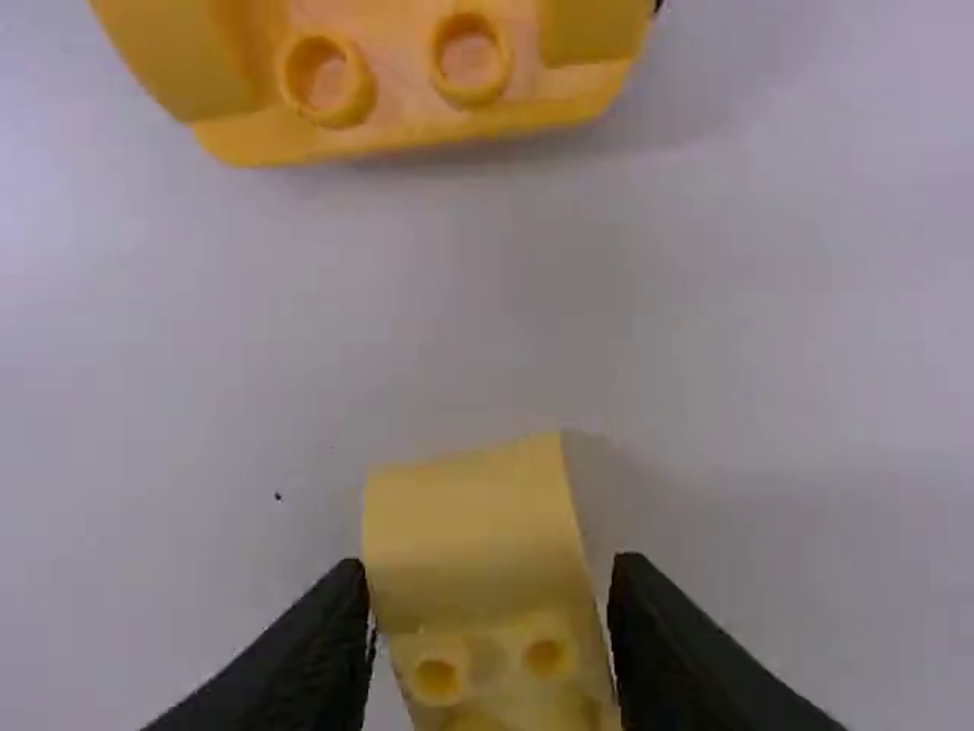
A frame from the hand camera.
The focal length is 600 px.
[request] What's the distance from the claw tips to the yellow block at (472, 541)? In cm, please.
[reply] Roughly 1.8 centimetres.
